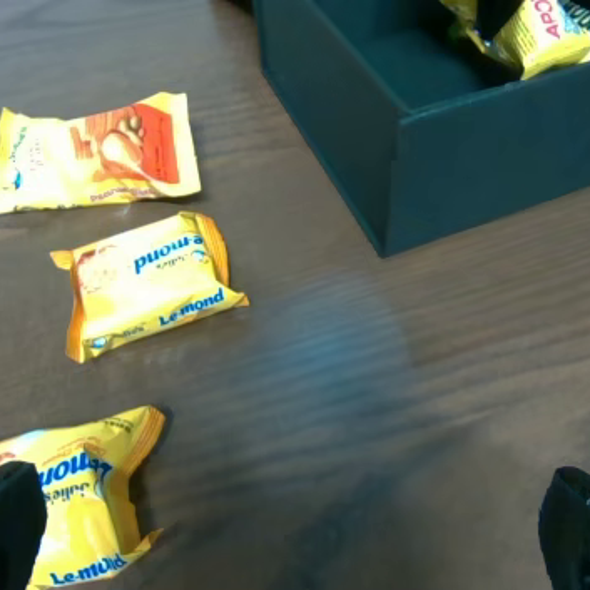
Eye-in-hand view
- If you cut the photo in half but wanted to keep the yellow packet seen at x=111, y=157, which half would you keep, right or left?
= left
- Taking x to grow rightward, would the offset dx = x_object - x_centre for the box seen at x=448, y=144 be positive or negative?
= positive
